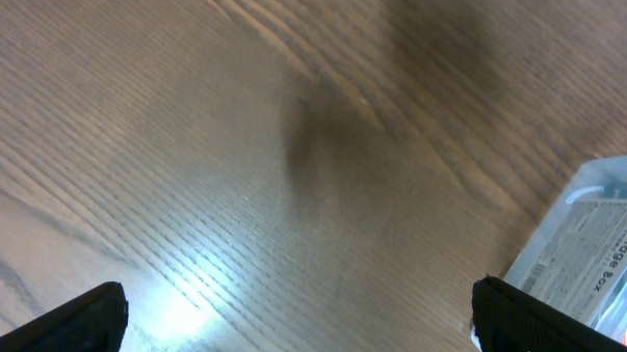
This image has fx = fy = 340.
Query: Estimate depth: the surface at (265, 319).
1) 0.241 metres 2) 0.474 metres 3) 0.122 metres 4) 0.931 metres
Result: 1
Query: How far off is the surface at (289, 47) from whoever took this picture?
1) 0.244 metres 2) 0.128 metres 3) 0.035 metres 4) 0.067 metres
Result: 1
Query: So how far is the surface at (289, 47) from the surface at (418, 8)?
1) 0.100 metres 2) 0.212 metres
Result: 1
Query: Is distance camera to the surface at (179, 58) smaller than 0.3 metres?
1) Yes 2) No
Result: 1
Query: So is the surface at (495, 253) further from the camera than 0.58 metres, would you say?
1) No 2) Yes
Result: 1
Query: What's the depth to the surface at (418, 8)?
1) 0.531 metres 2) 1.127 metres 3) 2.393 metres 4) 0.250 metres
Result: 4
